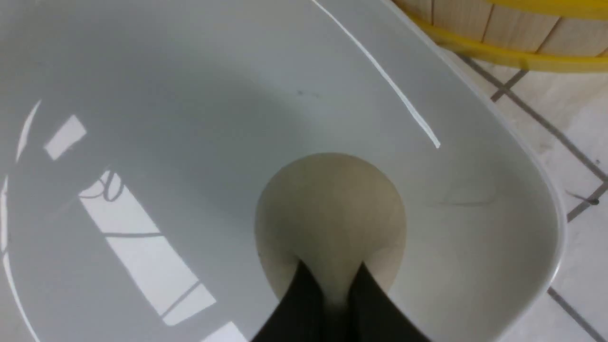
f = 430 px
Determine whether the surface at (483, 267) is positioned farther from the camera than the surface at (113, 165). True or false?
false
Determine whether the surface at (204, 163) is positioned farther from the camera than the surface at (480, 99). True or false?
true
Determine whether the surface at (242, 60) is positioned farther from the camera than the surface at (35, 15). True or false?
false
